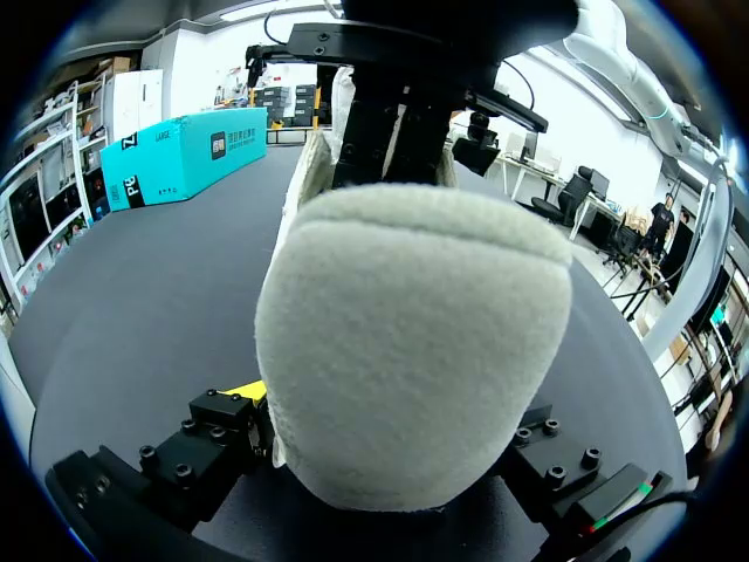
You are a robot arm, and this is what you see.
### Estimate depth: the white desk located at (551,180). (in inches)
The white desk located at (551,180) sits about 90.0 in away.

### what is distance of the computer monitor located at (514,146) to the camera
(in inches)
The depth is 100.6 in.

